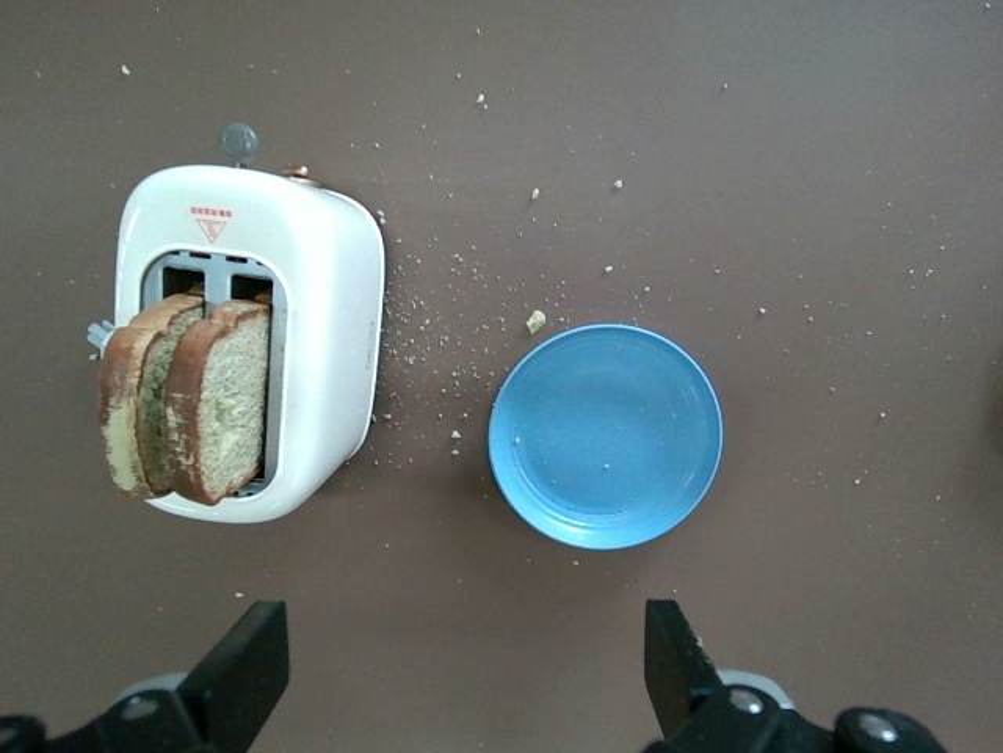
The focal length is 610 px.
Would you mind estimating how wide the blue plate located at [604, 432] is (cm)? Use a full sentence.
The physical width of the blue plate located at [604, 432] comes out to 19.6 cm.
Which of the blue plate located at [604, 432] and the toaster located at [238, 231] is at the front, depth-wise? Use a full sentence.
Of the blue plate located at [604, 432] and the toaster located at [238, 231], the one in front from the camera's view is the toaster.
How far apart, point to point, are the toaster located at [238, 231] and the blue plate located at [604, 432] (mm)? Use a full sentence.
The distance from the toaster located at [238, 231] to the blue plate located at [604, 432] is 327 mm.
